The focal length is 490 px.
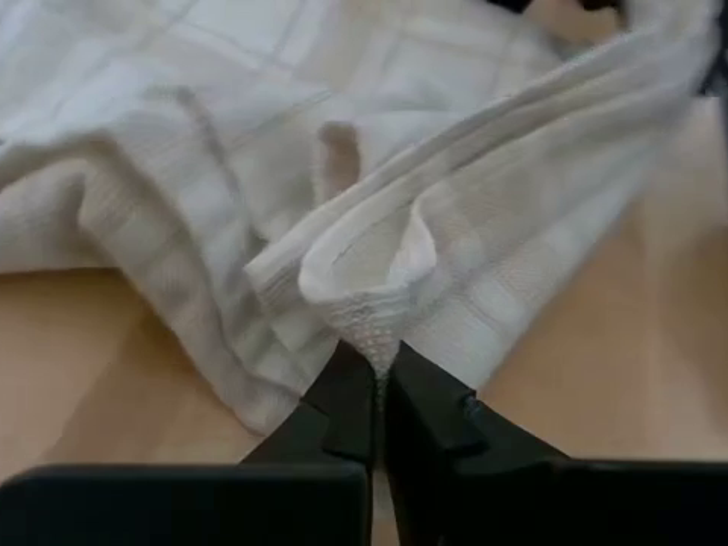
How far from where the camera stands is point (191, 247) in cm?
11.9

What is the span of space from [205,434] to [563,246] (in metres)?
0.117

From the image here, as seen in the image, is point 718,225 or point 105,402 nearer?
point 105,402

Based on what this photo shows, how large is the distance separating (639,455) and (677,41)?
13.9 centimetres

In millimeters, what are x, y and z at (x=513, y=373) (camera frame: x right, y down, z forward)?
(42, 29, 144)

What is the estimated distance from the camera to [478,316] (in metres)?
0.137

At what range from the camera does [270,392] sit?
0.385 ft

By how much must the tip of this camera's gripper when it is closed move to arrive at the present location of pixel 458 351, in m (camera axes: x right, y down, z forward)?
(0.024, 0.000, 0.021)

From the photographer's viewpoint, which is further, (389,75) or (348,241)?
(389,75)

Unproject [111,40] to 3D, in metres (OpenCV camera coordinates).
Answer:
(-0.090, -0.083, 0.168)

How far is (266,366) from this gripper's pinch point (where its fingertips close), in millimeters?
26

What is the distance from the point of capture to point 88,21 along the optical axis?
0.553 ft

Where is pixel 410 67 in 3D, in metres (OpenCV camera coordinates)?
(0.019, -0.085, 0.205)

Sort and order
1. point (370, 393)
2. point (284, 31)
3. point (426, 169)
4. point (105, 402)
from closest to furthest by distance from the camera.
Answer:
point (370, 393)
point (105, 402)
point (426, 169)
point (284, 31)

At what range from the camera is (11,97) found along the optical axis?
0.142 m

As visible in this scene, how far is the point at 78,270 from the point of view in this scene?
0.123m

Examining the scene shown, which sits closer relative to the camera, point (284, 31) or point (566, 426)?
point (566, 426)

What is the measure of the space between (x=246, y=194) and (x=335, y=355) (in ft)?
0.208

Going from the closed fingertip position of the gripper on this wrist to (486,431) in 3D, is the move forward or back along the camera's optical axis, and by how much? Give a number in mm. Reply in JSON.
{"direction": "back", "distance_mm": 44}

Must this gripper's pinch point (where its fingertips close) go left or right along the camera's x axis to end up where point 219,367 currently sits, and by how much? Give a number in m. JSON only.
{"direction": "left", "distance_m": 0.035}

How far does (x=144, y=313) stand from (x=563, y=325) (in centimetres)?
12.4

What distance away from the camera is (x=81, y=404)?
106mm

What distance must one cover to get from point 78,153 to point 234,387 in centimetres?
6.9

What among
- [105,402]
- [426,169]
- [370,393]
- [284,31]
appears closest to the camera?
[370,393]

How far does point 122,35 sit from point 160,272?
10.9 cm

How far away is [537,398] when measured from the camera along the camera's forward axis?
0.141 m

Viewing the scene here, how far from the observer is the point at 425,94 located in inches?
7.75
